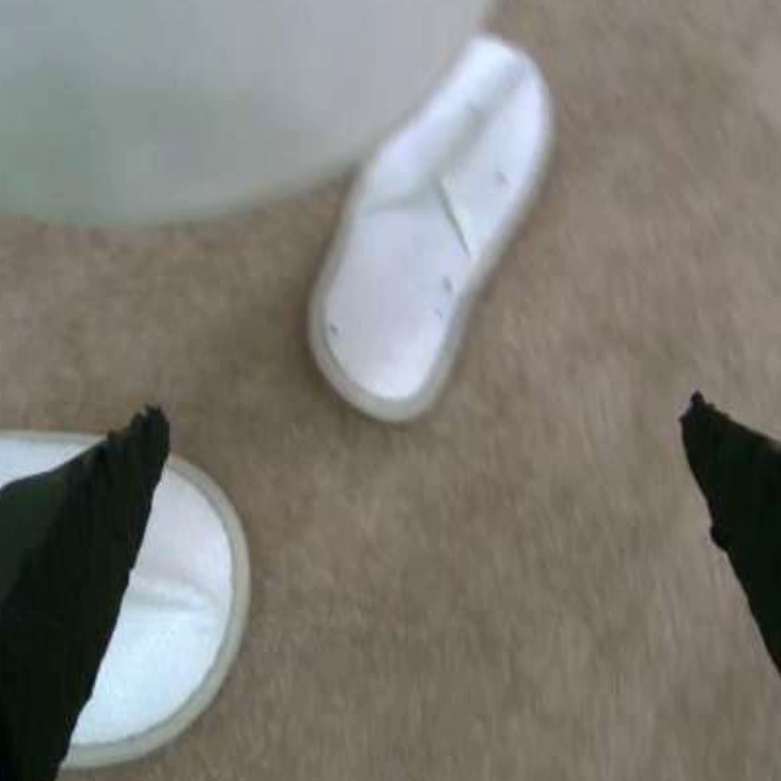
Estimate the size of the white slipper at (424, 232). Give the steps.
Real size: about 26.9 cm
Edges: (345, 397), (513, 49)
Apparent size = sqrt((513 - 345)^2 + (397 - 49)^2) = 386 px
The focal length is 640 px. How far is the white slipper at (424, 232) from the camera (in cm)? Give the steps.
Distance from the camera = focal length * real size / apparent size = 640 * 26.9 / 386 = 44.6 cm
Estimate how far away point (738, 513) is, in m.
0.112
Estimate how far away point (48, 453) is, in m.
0.321
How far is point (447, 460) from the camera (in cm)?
38.2
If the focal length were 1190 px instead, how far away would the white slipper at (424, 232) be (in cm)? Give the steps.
Distance from the camera = focal length * real size / apparent size = 1190 * 26.9 / 386 = 82.9 cm
